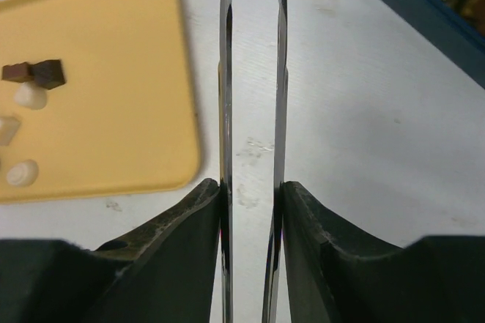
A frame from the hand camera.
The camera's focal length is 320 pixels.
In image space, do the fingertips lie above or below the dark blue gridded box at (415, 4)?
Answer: below
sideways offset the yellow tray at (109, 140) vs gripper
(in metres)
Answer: 0.152 m to the left
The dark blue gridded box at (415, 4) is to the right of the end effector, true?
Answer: yes
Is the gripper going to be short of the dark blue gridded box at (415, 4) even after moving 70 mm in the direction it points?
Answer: yes
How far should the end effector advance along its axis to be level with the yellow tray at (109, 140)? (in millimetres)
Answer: about 139 mm
